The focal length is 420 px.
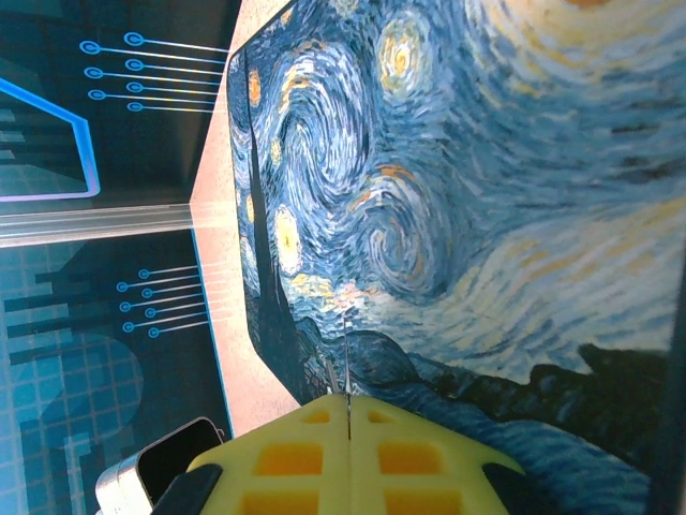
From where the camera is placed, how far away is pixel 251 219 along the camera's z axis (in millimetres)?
166

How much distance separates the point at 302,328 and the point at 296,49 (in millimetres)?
82

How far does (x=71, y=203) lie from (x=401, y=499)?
0.791 metres

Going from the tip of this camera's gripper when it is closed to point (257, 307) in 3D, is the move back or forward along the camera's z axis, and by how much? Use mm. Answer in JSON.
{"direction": "forward", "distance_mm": 84}

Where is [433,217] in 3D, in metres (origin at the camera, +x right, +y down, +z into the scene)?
(0.016, -0.008, 0.075)

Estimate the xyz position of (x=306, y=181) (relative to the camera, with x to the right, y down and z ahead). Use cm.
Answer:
(-1.1, -2.2, 11.8)

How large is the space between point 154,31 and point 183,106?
0.123m

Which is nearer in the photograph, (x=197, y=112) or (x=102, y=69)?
(x=102, y=69)

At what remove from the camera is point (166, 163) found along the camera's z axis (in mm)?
643

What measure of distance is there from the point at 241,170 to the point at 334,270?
0.080 meters

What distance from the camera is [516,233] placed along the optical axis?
2.36 inches

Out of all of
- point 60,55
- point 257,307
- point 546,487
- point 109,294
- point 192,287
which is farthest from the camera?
point 192,287

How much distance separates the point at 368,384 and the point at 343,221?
1.60 inches

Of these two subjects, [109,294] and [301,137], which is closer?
[301,137]

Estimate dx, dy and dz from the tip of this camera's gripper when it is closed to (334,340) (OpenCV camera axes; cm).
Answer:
(-0.4, -1.3, 2.3)

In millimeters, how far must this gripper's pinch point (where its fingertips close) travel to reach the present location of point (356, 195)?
50

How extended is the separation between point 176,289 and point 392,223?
2.536 ft

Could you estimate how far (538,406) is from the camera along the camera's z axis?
0.060 m

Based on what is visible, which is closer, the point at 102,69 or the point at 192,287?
the point at 102,69

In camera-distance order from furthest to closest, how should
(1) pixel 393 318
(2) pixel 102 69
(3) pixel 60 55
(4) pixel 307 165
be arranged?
(2) pixel 102 69 → (3) pixel 60 55 → (4) pixel 307 165 → (1) pixel 393 318

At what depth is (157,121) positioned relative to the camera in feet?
1.765

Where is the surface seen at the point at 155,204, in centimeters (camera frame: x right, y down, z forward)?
(-34.9, -10.6, 77.3)

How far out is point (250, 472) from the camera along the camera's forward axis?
6.3 cm

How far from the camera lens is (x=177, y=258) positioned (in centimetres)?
79.9

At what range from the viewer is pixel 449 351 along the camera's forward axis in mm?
75

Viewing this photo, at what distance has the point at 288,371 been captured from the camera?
0.154 m

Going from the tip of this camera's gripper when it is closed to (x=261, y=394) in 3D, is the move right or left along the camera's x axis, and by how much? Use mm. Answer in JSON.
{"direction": "left", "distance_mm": 99}
